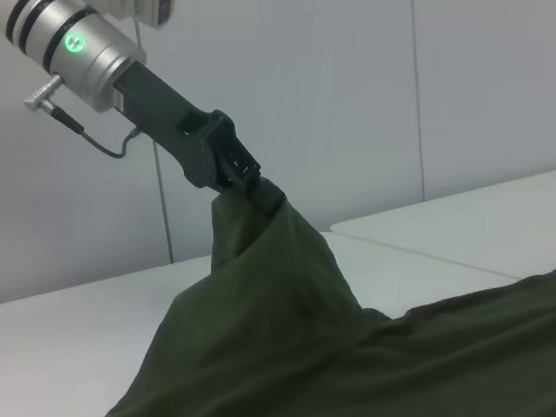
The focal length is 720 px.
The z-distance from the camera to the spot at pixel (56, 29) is 54 cm.
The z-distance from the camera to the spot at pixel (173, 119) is 54 cm.
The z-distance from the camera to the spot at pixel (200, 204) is 84 cm.
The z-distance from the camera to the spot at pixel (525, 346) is 49 cm.
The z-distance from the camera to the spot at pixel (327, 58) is 90 cm.
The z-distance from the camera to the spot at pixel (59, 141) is 76 cm.
